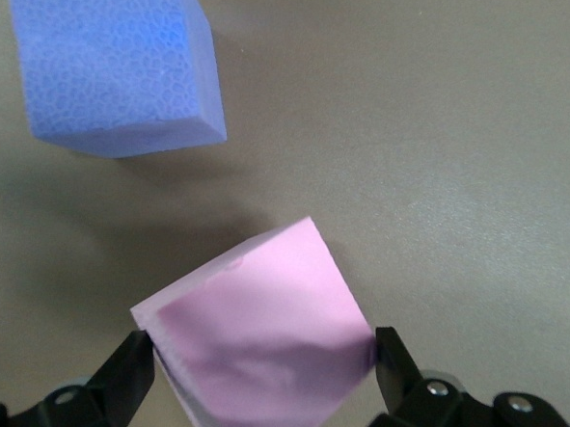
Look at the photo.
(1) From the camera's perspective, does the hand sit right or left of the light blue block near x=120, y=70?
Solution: right
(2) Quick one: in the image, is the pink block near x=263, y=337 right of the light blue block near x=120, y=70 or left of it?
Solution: right
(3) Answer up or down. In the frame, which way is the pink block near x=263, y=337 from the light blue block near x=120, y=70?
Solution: down
